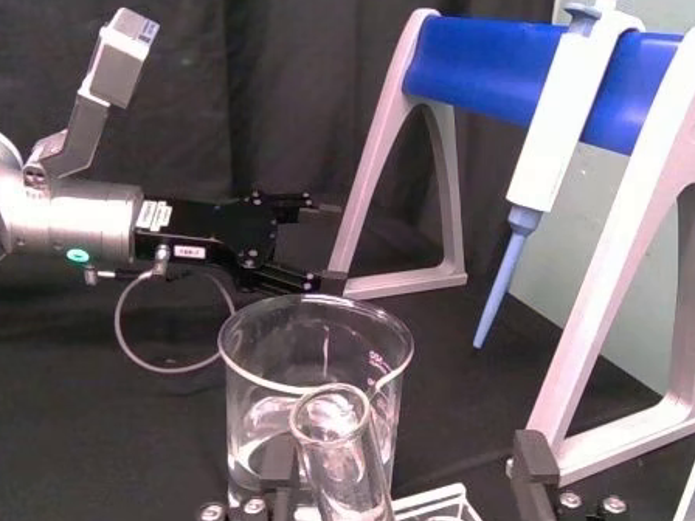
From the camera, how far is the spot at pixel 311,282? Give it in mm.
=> 427
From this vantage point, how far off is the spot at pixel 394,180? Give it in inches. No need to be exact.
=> 39
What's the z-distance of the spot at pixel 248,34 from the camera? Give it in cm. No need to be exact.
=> 82
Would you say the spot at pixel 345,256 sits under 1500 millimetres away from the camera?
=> Yes.
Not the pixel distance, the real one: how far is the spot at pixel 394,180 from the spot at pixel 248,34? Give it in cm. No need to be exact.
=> 32
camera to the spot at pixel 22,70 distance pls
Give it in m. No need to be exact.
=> 0.75
